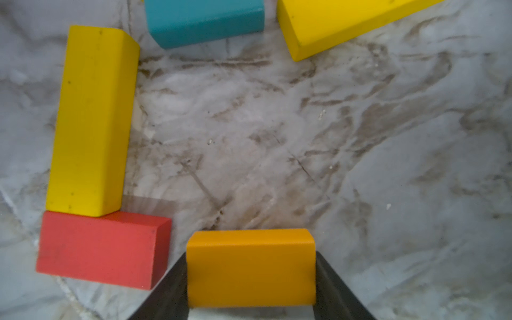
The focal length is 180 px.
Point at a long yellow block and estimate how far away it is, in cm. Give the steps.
Location: (102, 51)
Endpoints: (81, 214), (105, 28)
Apparent size = √((105 - 81)² + (214 - 28)²) = 188 px
True size ≈ 9.0 cm
Distance from the camera = focal length · true size / apparent size = 180 · 9.0 / 188 = 8.6 cm
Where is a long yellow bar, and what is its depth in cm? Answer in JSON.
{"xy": [319, 23], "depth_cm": 8.7}
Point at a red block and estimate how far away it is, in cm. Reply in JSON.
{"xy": [112, 249], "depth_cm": 8.8}
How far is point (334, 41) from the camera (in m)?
0.095
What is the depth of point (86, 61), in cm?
9.2
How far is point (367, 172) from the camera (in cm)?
9.8
